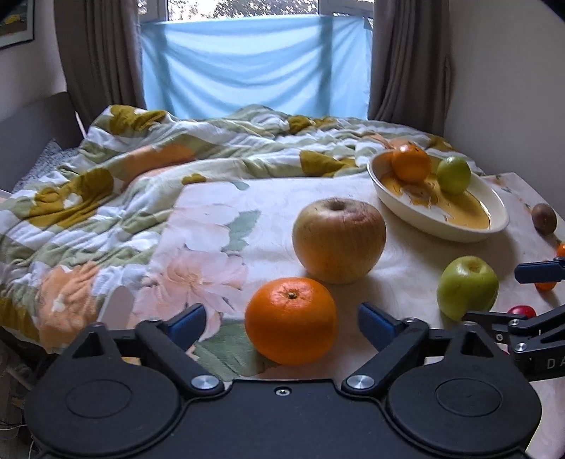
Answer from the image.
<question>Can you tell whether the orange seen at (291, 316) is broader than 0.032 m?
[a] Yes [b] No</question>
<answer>[a]</answer>
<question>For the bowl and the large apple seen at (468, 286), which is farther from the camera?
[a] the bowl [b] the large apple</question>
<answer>[a]</answer>
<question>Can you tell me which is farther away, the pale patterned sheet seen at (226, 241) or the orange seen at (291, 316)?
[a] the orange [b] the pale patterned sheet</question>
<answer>[b]</answer>
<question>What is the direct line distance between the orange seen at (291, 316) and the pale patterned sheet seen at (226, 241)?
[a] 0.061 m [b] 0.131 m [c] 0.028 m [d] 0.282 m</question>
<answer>[b]</answer>
